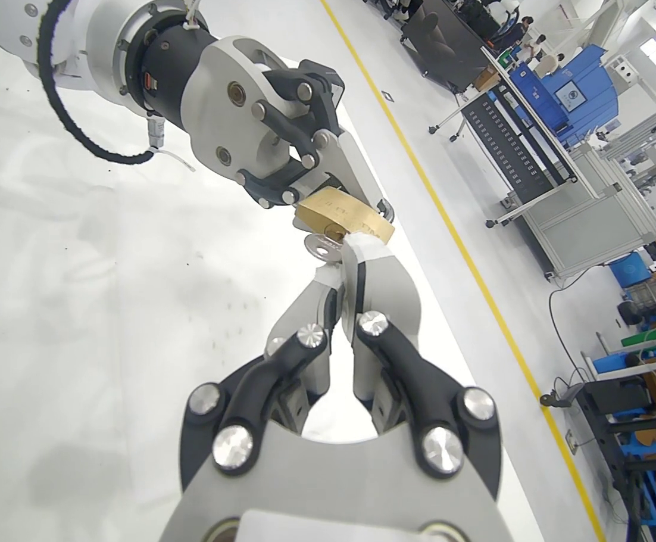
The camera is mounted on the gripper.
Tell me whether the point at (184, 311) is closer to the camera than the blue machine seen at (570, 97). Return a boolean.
true
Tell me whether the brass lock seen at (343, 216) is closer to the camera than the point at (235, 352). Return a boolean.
true
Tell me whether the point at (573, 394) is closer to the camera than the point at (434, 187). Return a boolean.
true
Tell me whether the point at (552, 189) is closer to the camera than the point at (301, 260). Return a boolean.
false
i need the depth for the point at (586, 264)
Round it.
It's 2.5 metres away.
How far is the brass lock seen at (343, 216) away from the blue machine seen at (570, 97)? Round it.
Roughly 7.1 metres.
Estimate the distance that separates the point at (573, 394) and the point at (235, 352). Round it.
Roughly 2.2 metres.
